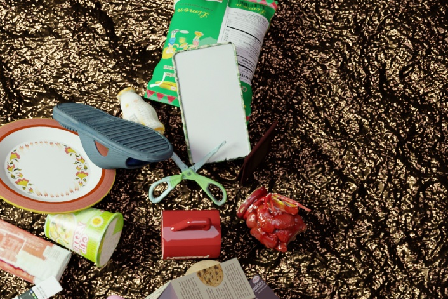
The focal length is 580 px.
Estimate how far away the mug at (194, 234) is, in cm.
98.2
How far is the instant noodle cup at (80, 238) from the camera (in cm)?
98.7
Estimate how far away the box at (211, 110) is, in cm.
103.0
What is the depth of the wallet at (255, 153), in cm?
102.5
